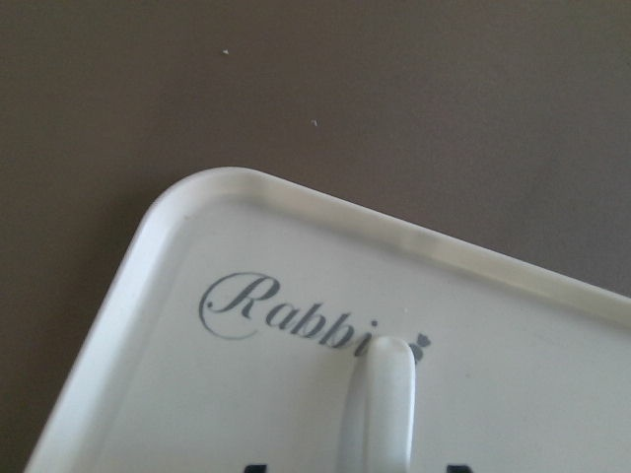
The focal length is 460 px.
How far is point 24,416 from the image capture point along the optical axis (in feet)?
0.535

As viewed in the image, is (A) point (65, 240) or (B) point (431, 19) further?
(B) point (431, 19)

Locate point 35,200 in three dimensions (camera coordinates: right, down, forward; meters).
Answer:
(-0.113, -0.014, 0.183)

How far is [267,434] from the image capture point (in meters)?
0.163

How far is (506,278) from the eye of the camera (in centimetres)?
17.9

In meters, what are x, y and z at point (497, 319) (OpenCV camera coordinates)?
(0.070, 0.033, 0.178)

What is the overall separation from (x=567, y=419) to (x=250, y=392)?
11.8cm

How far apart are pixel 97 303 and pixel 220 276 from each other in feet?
0.157

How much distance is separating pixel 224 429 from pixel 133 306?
5.5cm

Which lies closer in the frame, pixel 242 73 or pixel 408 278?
pixel 408 278

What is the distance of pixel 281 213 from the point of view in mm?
182

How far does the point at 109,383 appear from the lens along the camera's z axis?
16.3cm

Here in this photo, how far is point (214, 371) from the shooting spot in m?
0.168

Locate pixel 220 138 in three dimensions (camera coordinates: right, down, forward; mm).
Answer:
(-41, -41, 194)

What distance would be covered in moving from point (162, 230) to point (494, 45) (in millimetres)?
171

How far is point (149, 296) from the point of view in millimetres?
172

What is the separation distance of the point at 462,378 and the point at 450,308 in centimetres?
2.6

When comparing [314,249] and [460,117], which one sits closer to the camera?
[314,249]

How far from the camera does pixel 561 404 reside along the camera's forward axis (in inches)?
6.73

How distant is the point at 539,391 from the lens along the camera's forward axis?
17.2 centimetres

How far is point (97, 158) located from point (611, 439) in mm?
229
